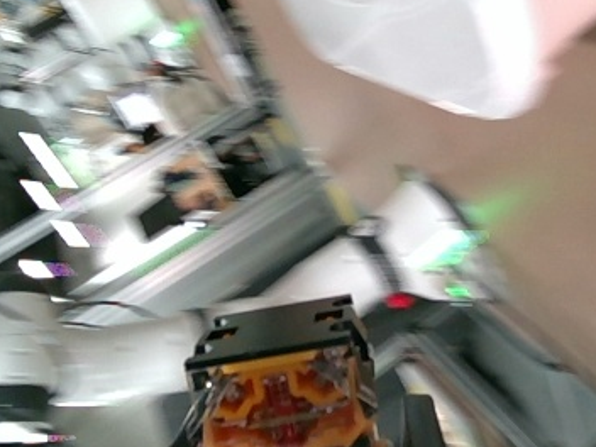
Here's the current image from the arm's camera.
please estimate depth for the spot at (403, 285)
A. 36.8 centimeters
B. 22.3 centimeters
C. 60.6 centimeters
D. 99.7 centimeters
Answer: D
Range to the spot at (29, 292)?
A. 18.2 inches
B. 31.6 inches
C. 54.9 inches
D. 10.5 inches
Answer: B
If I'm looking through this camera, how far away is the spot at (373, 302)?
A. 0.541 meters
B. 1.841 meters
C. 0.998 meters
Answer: C
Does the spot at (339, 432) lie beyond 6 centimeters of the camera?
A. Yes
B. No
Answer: A
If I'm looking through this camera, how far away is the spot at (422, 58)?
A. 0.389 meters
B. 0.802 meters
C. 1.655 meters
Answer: A
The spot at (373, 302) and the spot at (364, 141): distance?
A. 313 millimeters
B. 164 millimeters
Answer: A
